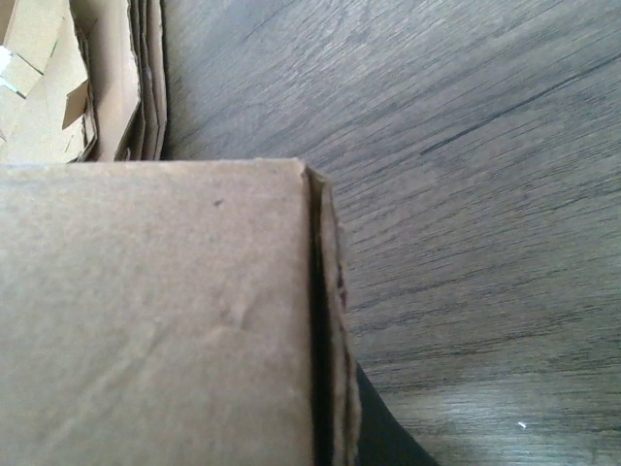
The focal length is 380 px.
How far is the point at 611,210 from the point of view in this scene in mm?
110

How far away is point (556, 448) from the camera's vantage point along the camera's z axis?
10.9 cm

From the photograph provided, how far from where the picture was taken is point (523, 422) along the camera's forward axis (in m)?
0.115

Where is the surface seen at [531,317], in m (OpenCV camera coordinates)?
(0.070, 0.027, 0.119)

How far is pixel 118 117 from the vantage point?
359 mm

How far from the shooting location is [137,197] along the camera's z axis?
0.210 ft

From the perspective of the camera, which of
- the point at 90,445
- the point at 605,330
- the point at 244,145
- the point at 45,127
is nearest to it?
the point at 90,445

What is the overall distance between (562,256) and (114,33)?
0.474 metres

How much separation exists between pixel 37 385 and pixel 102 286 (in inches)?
0.57

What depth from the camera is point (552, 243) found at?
0.119 meters

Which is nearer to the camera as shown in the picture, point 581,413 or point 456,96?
point 581,413

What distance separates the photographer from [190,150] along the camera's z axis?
0.280m

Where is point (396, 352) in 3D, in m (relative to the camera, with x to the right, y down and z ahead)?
(0.034, 0.046, 0.146)

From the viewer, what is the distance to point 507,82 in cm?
13.7

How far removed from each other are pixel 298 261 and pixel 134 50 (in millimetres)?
342

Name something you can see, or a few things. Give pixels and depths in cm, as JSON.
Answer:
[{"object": "cardboard", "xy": [155, 319], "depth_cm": 5.3}]

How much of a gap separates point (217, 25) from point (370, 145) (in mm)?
195

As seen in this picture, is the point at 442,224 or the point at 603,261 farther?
the point at 442,224
